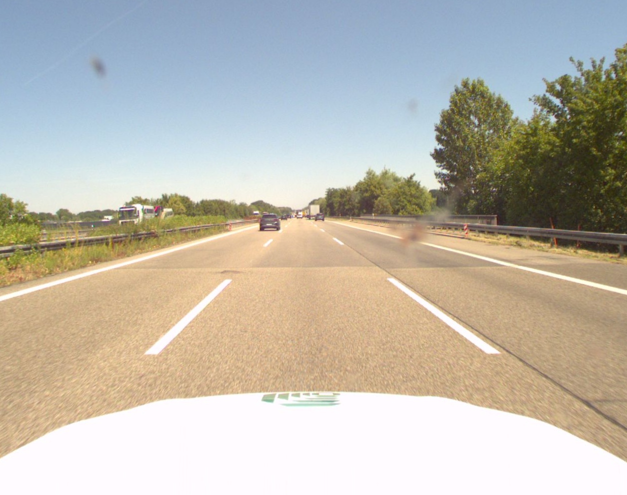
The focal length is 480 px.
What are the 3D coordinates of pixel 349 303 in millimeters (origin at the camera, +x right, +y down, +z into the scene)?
(587, 909, 8267)

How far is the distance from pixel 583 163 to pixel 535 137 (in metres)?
5.46

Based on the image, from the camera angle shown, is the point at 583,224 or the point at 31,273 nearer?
the point at 31,273

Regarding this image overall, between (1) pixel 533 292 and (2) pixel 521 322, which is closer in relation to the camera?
(2) pixel 521 322

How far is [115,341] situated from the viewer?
19.4 feet

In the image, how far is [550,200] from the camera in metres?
23.7

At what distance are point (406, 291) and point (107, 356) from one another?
584cm

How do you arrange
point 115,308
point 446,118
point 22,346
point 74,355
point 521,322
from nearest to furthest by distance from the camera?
point 74,355 < point 22,346 < point 521,322 < point 115,308 < point 446,118

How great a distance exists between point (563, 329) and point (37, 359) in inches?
247

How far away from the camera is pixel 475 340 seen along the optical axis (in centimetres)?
591

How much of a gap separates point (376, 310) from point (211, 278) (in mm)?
5114

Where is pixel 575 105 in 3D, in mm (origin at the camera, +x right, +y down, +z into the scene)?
(10302, -5590, 19208)

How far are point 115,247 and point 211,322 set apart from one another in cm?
1349

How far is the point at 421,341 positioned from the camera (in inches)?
233

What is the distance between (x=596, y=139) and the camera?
19.9 m

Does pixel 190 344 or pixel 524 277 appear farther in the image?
pixel 524 277

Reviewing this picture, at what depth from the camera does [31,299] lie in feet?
29.1

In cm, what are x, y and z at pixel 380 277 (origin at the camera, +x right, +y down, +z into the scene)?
(157, 67, 1169)

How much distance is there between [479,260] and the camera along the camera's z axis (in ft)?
50.2

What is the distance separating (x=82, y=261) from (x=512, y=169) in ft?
83.2

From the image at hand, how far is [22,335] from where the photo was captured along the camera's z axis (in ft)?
20.7

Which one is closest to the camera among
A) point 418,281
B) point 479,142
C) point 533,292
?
point 533,292

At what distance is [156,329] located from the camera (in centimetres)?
653
